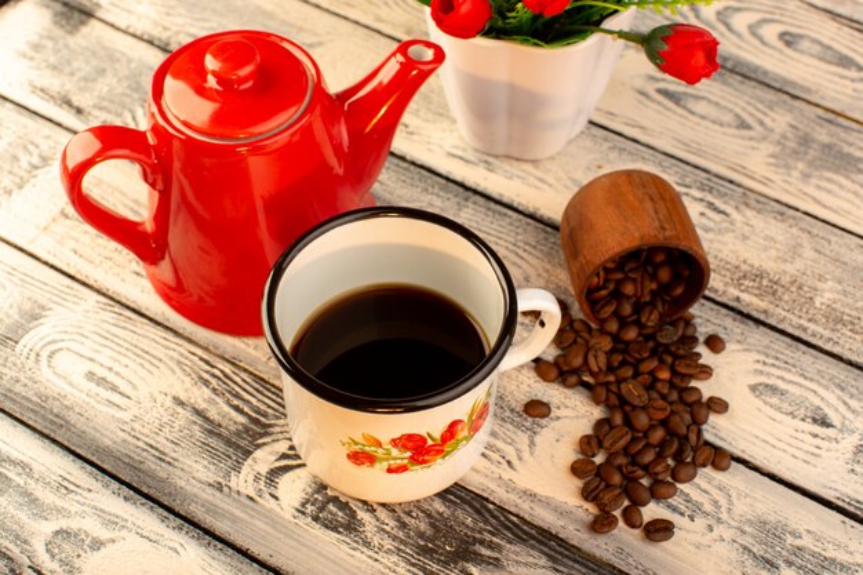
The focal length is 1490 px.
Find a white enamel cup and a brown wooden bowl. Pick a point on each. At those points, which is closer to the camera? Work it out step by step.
White enamel cup: pixel (399, 425), depth ≈ 54.7 cm
Brown wooden bowl: pixel (627, 230), depth ≈ 62.5 cm
Depths: 54.7 < 62.5
Closer to the camera: white enamel cup
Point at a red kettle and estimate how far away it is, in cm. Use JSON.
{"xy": [243, 163], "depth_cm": 57.8}
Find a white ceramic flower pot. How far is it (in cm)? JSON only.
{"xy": [525, 90], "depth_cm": 66.5}
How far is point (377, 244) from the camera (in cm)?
60.1
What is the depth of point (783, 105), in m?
0.730
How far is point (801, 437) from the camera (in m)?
0.636
